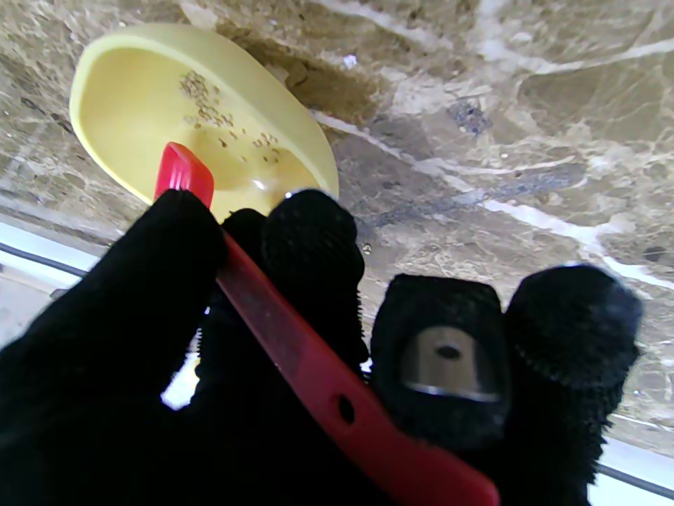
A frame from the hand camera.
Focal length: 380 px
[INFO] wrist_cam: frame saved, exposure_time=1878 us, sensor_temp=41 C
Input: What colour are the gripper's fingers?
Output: The gripper's fingers are mostly black.
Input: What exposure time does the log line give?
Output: 1878 us
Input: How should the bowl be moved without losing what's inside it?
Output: Keep it level and move it slowly so the small bits inside don't spill out.
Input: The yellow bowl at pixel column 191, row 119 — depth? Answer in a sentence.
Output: The yellow bowl at pixel column 191, row 119 sits 5.9 inches from the camera.
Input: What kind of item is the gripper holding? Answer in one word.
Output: Utensil
